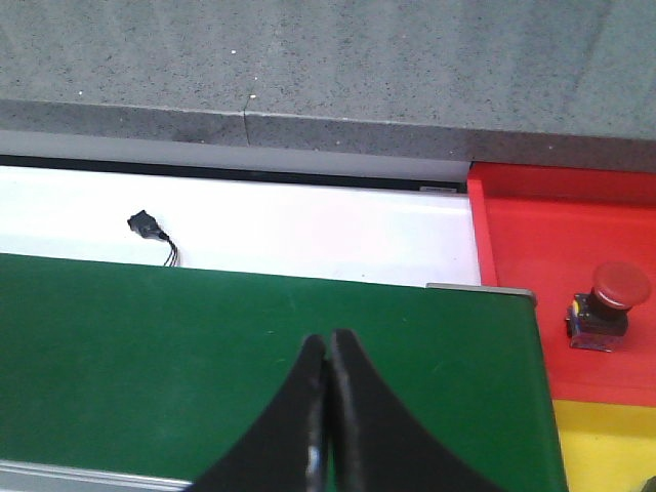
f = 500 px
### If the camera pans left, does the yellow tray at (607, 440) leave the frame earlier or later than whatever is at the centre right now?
earlier

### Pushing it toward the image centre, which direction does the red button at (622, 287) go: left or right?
left

